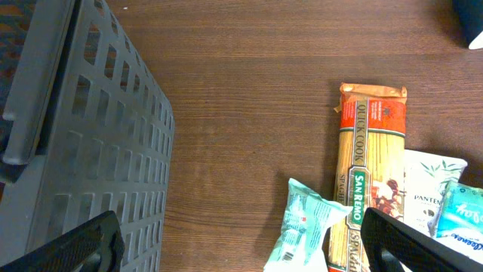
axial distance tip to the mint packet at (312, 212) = 0.17 m
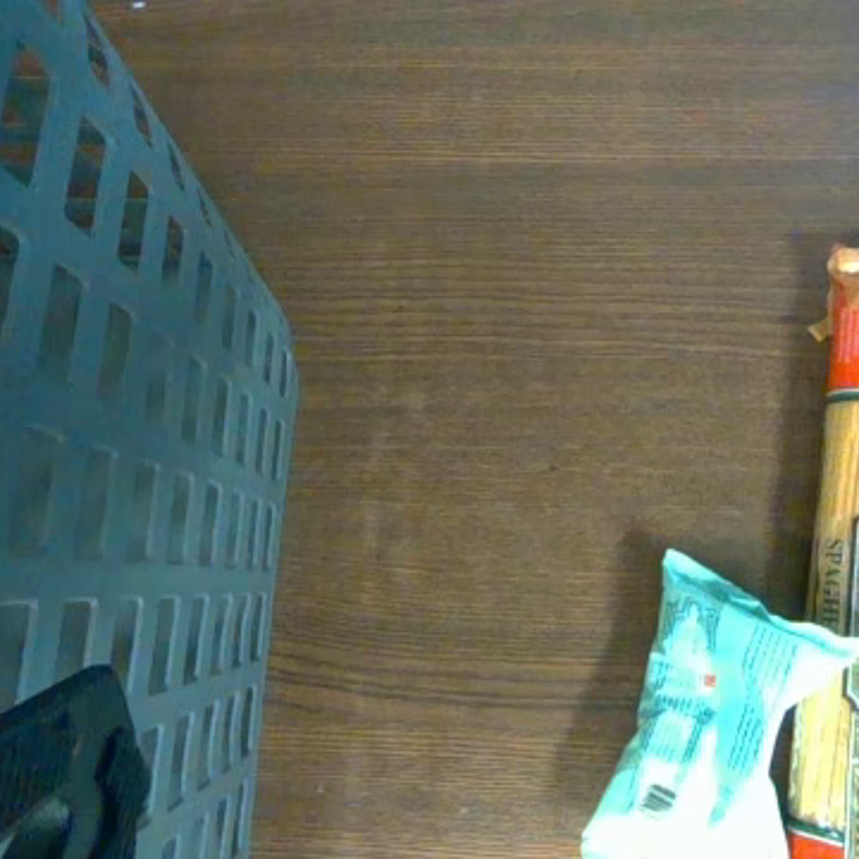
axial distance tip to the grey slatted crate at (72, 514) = 0.08 m
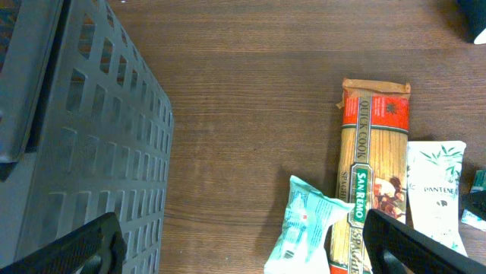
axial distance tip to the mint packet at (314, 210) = 0.17 m
